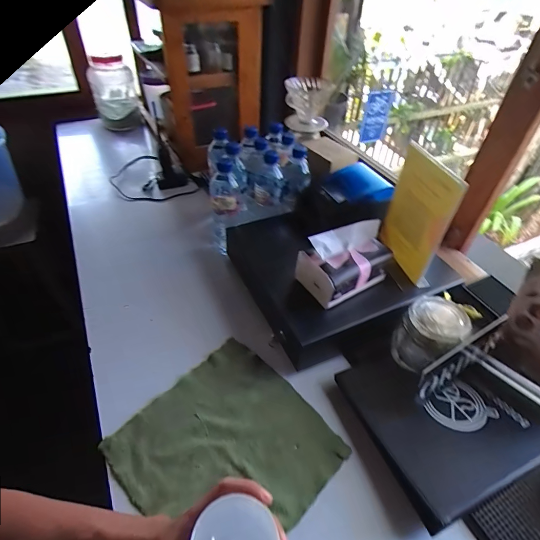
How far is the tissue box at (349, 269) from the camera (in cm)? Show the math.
Edge pixels: (296, 280), (388, 248)
Actual size ≈ 16.8 cm
Apparent size = √((388 - 296)² + (280 - 248)²) = 97 px
Focal length ≈ 350 px
Distance from the camera = focal length · actual size / apparent size = 350 · 16.8 / 97 = 60.6 cm
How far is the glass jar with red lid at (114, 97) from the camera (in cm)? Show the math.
Edge pixels: (104, 55), (123, 131)
Actual size ≈ 26.3 cm
Apparent size = √((123 - 104)² + (131 - 55)²) = 78 px
Distance from the camera = focal length · actual size / apparent size = 350 · 26.3 / 78 = 118.0 cm
